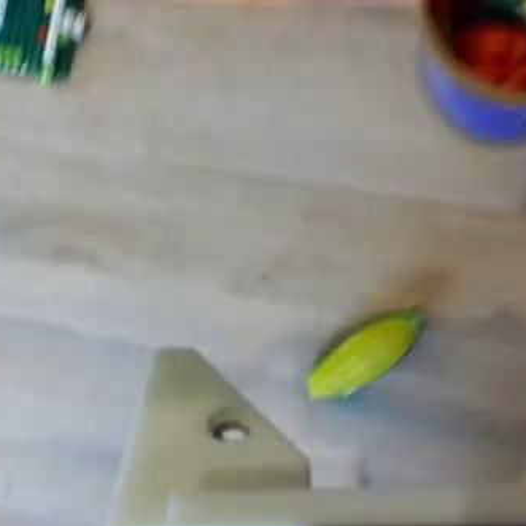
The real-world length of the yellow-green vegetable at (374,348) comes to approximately 10.0 cm.
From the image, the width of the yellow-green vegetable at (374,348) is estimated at 3.6 cm.
